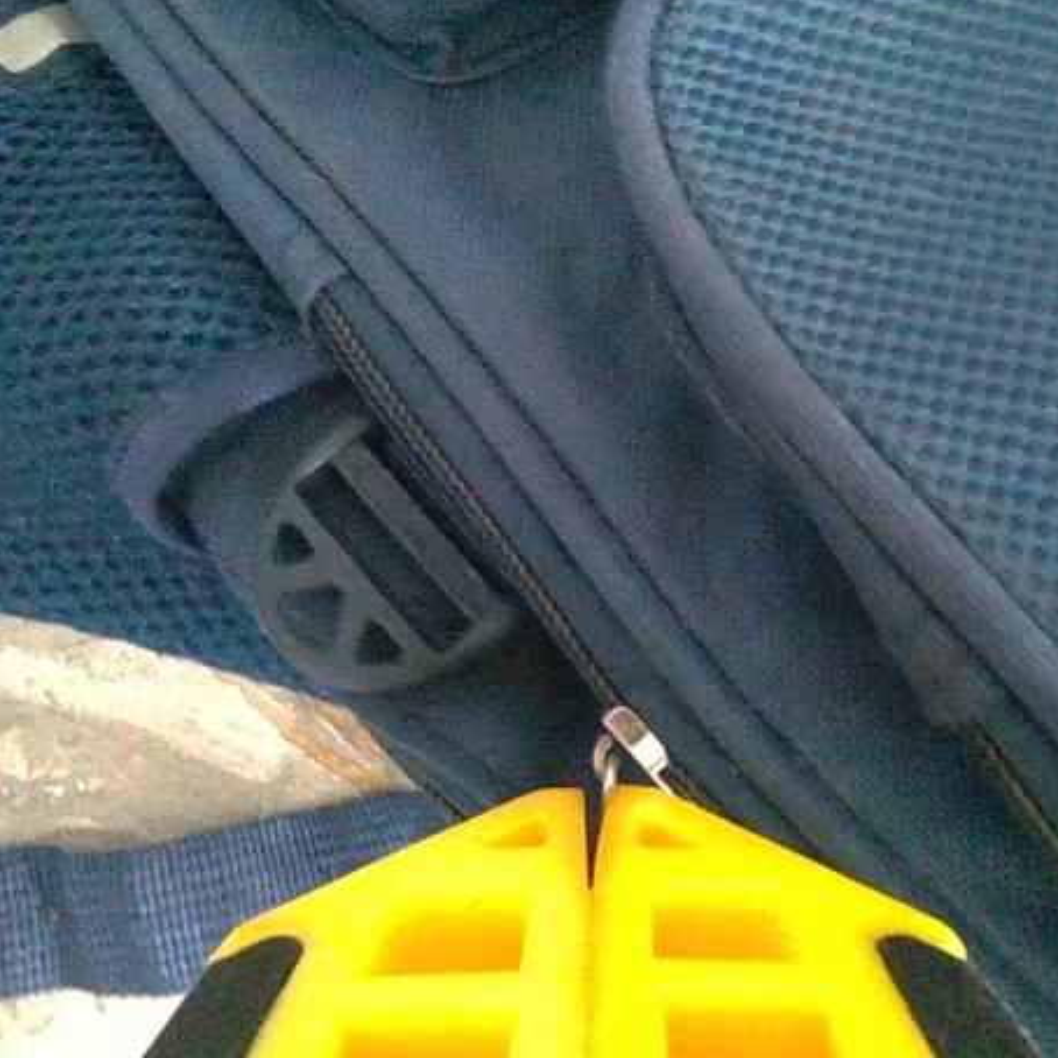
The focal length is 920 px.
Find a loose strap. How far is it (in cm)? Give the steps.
Position in the image: (71, 886)
Edge pixels: (128, 850), (144, 994)
Size in the image = √((144 − 128)² + (994 − 850)²) = 145 px
Real size ≈ 2.4 cm
Distance from the camera = focal length × real size / size in the image = 920 × 2.4 / 145 = 15.2 cm
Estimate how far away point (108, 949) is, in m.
0.147
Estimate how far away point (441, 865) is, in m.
0.073
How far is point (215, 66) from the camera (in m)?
0.109
